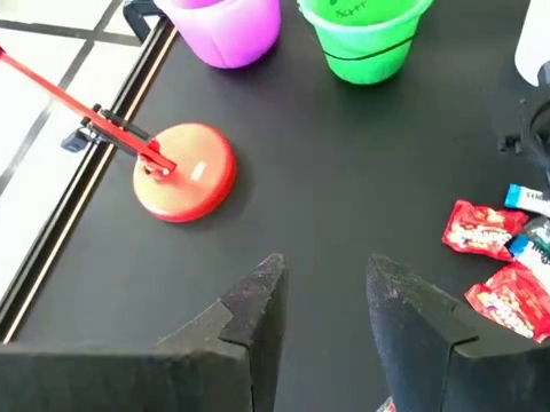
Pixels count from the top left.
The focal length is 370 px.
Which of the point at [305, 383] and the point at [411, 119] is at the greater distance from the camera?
point at [411, 119]
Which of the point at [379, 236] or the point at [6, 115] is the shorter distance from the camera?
point at [379, 236]
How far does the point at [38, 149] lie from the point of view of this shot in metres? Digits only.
1.87
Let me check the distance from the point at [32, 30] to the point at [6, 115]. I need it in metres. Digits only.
0.62
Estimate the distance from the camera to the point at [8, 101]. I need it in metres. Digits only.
2.07
